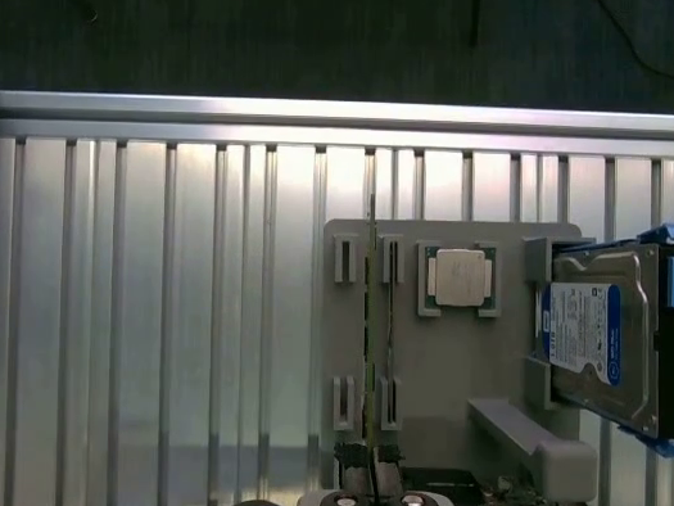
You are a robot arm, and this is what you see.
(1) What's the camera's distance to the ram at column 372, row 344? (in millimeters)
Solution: 393 mm.
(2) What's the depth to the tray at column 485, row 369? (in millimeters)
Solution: 397 mm.
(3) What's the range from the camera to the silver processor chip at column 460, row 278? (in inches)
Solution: 15.2 in.
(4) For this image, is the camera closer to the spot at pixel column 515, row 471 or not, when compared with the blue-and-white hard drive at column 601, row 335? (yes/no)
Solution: No.
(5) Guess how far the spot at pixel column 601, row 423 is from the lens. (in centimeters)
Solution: 40.7 cm.
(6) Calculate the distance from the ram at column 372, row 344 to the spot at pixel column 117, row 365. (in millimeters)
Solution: 202 mm.
